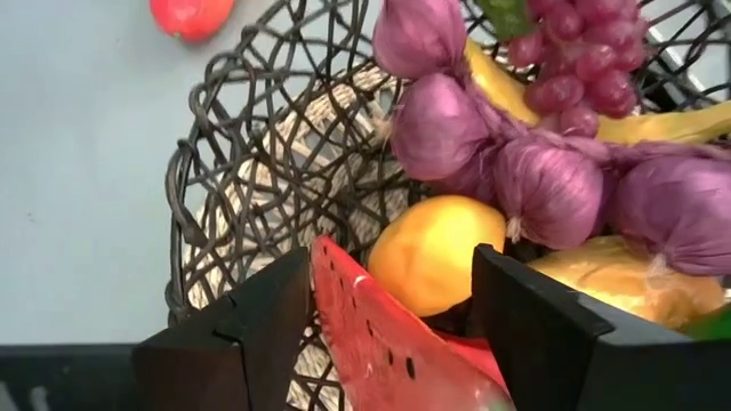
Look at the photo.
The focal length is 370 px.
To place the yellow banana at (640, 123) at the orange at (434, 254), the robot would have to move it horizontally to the left in the image.
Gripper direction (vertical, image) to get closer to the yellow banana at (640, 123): up.
